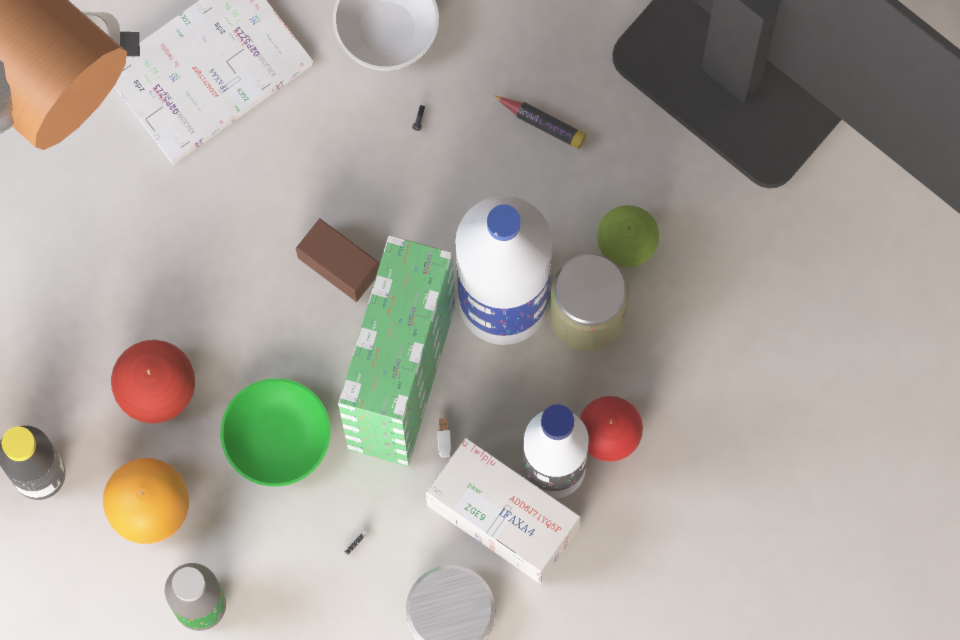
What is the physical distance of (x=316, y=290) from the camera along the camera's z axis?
11.693ft

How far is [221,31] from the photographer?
360.9 cm

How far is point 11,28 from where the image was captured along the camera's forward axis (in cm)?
290.2

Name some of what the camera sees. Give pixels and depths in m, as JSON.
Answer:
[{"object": "plug", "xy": [444, 439], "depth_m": 3.517}, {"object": "can", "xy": [450, 605], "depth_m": 3.458}]

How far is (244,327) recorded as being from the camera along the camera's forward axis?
3556 mm

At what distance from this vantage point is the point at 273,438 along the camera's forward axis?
11.572ft

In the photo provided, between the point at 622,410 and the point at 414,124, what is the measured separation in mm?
361

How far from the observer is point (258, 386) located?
11.548 ft

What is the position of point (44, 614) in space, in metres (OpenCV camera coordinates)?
(-0.417, 0.282, 3.494)

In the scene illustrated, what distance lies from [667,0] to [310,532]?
636mm

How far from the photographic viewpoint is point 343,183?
3.59 m

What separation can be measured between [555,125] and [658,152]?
0.346ft

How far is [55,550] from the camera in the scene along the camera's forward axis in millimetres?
3508

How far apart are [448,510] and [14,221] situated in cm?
52.4

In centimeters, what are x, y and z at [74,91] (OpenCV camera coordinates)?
(-32.3, -18.2, 291.3)
